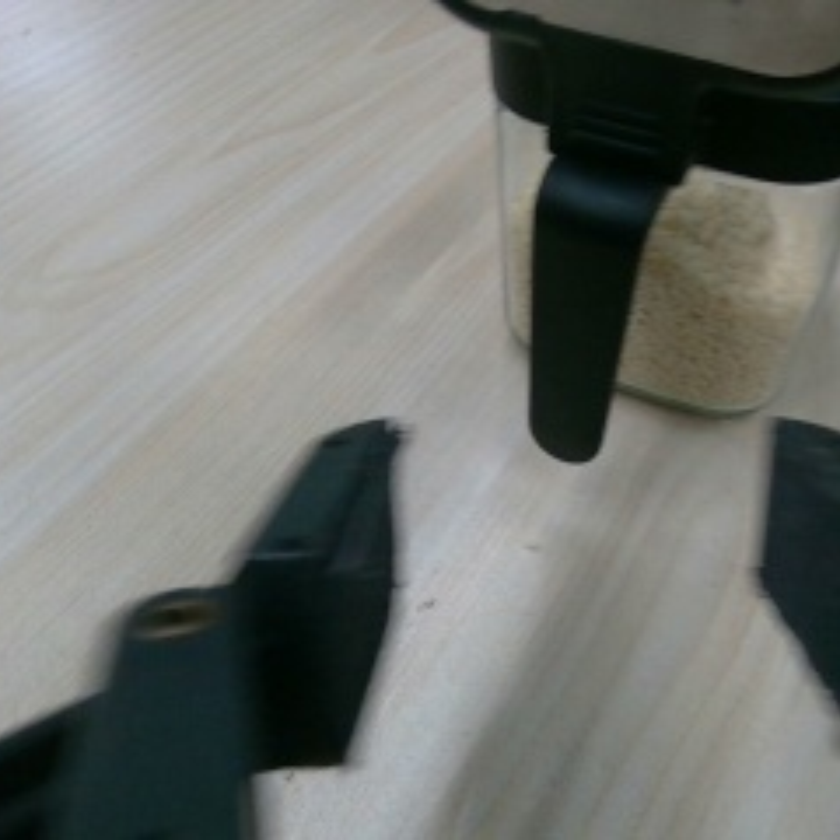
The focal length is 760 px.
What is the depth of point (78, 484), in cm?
17.2
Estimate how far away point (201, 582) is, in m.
0.16
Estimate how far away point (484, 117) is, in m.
0.27
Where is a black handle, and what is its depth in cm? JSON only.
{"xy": [596, 201], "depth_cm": 11.6}
